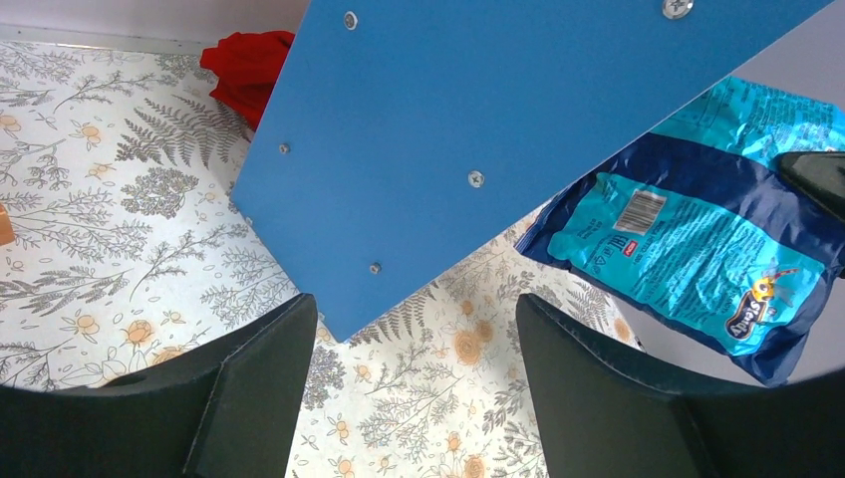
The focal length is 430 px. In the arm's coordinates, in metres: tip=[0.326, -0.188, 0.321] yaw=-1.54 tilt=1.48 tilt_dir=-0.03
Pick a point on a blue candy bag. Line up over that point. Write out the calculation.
Blue candy bag: at (682, 228)
Going straight down, the gripper lands at: (230, 432)
Offset right in the image ≈ 0.185 m
Offset up in the image ≈ 0.090 m
Image right, in the arm's axes = (cos(yaw), sin(yaw)) = (cos(-1.54), sin(-1.54)) = (0.031, -1.000)
Image up, in the arm's axes = (-sin(yaw), cos(yaw)) = (1.000, 0.031)
Move = offset right * image right + offset up * image up = 0.185 * (0.031, -1.000) + 0.090 * (1.000, 0.031) = (0.096, -0.182) m
Goal = tip + move = (0.326, -0.188) + (0.096, -0.182) = (0.422, -0.370) m
Length of the move = sqrt(0.096^2 + (-0.182)^2) = 0.206 m
Lined up already (within 0.02 m)? 0.206 >= 0.02, so no
